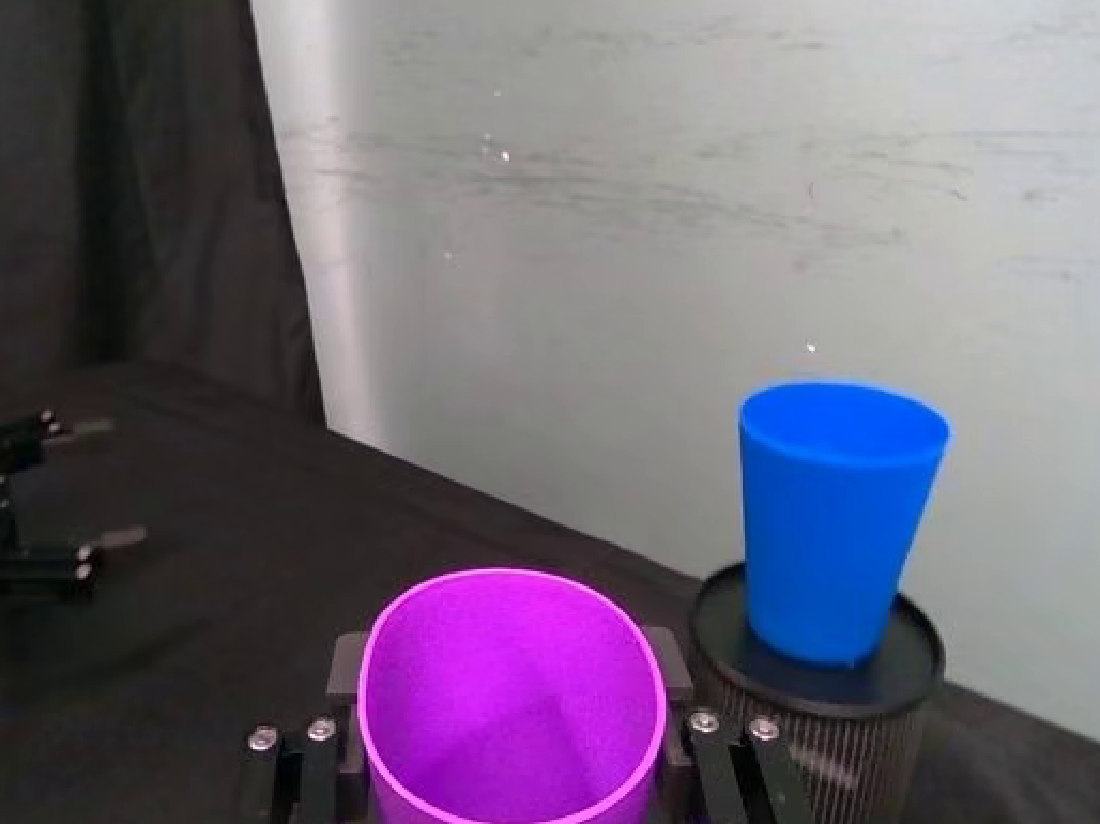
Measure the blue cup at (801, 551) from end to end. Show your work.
Physical size ~ 9.6 cm
Opposite edges: (770, 645), (857, 385)
Apparent size = sqrt((857 - 770)**2 + (645 - 385)**2) = 274 px
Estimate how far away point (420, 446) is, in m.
1.100
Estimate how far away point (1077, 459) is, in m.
0.595
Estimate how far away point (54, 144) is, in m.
0.797
